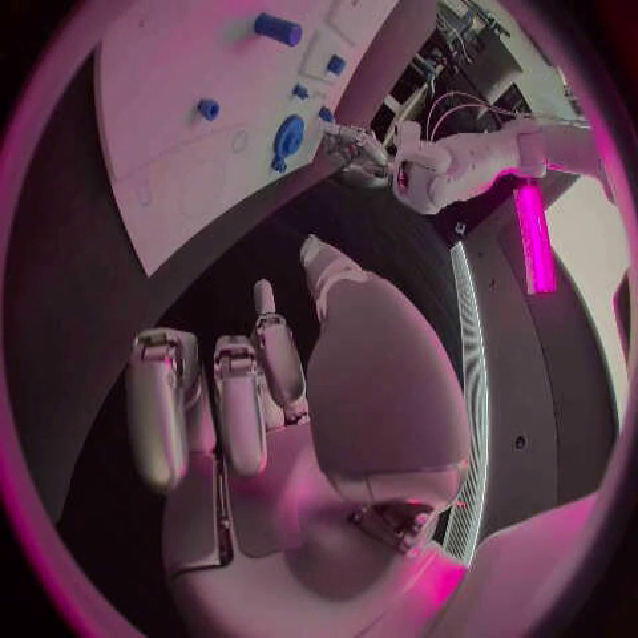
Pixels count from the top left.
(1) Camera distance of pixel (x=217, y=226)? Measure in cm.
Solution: 24.5 cm
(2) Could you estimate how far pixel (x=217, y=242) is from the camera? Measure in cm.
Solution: 27.3 cm
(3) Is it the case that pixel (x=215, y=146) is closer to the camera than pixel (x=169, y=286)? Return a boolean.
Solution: true
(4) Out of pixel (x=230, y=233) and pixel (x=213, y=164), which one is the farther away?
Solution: pixel (x=230, y=233)
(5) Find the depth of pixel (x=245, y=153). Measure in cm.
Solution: 18.4 cm
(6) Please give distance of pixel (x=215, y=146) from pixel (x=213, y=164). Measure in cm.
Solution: 1.7 cm
